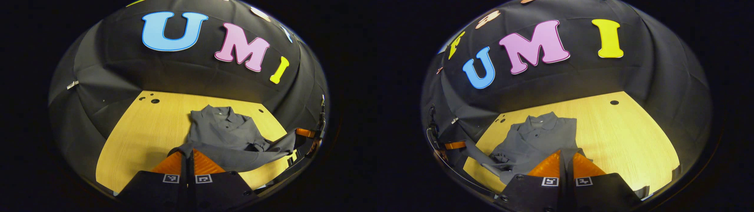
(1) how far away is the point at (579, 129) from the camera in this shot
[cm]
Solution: 43.4
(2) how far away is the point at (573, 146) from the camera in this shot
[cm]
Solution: 33.4
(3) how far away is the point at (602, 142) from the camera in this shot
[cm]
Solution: 33.5
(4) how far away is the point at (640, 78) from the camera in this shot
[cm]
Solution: 52.9
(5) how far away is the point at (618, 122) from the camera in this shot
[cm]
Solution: 40.0
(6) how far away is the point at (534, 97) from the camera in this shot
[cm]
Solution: 66.9
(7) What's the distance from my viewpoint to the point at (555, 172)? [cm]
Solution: 8.1
